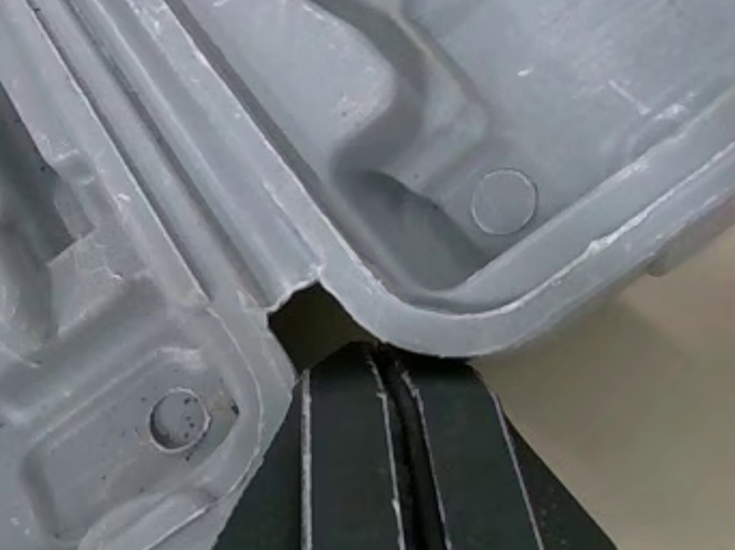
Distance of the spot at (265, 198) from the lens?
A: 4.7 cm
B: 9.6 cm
B
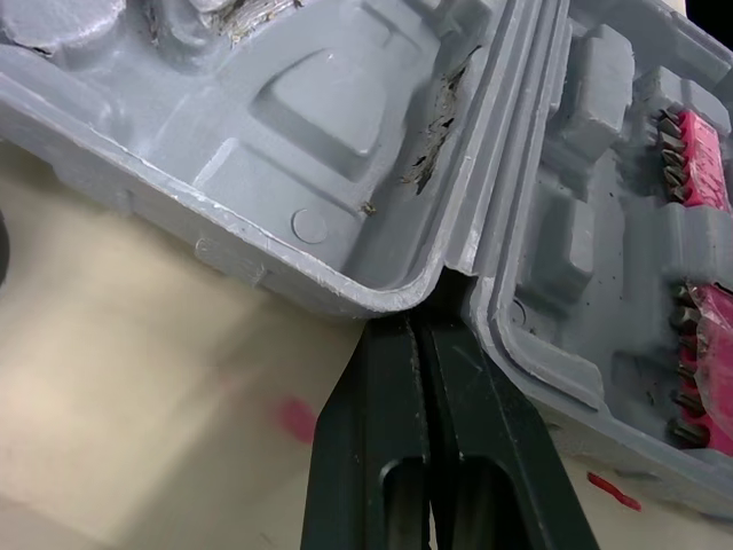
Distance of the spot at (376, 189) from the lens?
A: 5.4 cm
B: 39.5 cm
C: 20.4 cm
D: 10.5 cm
D
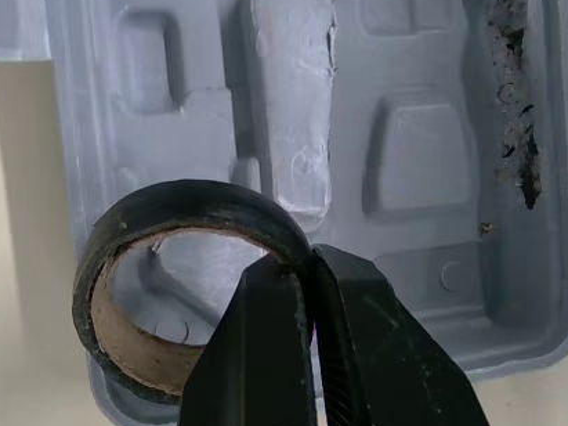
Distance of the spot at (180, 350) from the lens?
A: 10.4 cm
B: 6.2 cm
A
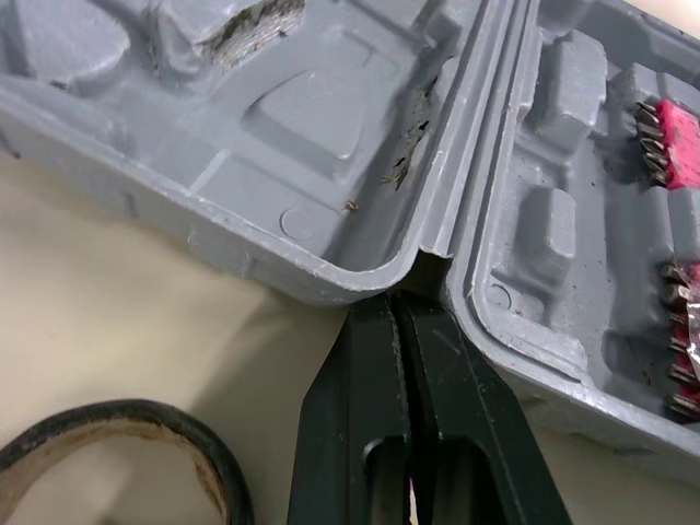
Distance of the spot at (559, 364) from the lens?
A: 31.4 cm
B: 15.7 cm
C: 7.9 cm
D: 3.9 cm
C
